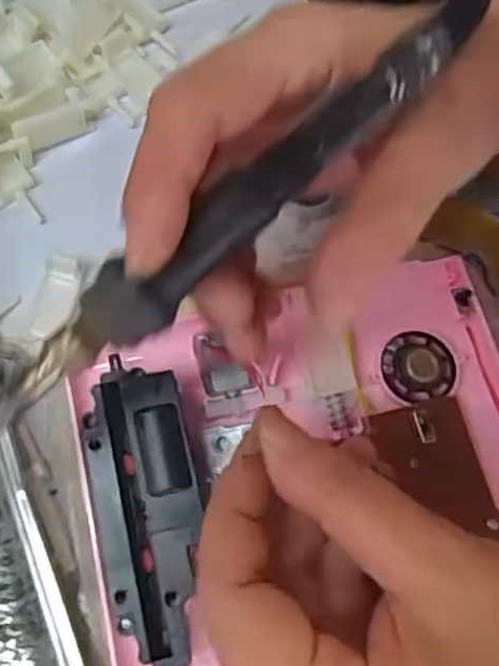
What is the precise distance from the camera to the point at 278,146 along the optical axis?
169 mm

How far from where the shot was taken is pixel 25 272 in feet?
1.008

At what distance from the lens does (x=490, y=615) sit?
0.164 meters

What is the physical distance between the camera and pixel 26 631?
0.265m

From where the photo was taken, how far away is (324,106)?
0.169 m

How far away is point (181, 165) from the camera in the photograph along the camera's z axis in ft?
0.491

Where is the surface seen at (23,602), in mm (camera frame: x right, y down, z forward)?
(-89, 102, 267)

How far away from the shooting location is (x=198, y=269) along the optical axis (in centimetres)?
16.5

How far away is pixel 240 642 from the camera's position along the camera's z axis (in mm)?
163

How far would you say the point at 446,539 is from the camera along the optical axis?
0.174 m

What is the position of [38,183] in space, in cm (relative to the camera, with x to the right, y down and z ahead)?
(-10.4, -7.4, 31.3)

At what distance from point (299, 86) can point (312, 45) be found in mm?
12

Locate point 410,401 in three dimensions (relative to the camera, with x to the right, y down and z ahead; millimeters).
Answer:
(59, 23, 269)
